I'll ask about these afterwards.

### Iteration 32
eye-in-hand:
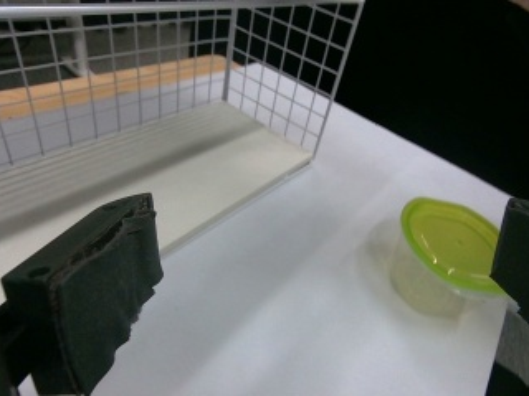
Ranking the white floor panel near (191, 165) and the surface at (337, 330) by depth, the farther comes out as the white floor panel near (191, 165).
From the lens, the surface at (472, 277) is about 25.2 centimeters away.
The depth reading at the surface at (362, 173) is 43.8 centimeters.
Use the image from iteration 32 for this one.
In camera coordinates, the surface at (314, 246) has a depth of 33.2 centimeters.

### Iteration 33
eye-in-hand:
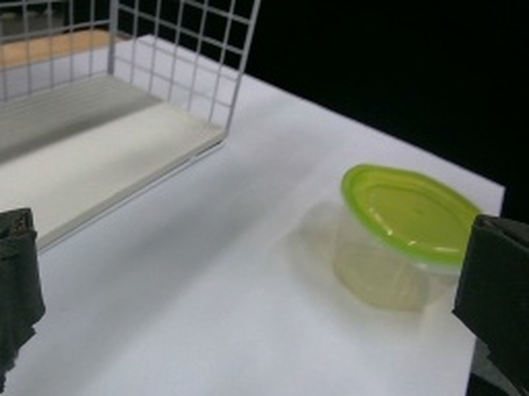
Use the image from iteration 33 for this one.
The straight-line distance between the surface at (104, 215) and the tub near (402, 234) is 19.5 centimeters.
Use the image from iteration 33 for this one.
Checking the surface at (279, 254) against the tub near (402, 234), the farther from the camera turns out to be the surface at (279, 254).
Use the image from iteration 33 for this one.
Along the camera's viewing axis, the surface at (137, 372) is 21.8 centimeters out.
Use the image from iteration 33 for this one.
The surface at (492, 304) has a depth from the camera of 9.0 centimeters.
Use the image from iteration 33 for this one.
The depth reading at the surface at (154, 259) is 28.6 centimeters.
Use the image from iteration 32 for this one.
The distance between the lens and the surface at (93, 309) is 6.9 centimeters.
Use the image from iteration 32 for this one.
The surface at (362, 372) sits 24.8 centimeters from the camera.
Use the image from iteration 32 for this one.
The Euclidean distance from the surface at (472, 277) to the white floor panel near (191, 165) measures 27.0 centimeters.
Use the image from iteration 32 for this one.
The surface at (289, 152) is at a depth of 42.0 centimeters.
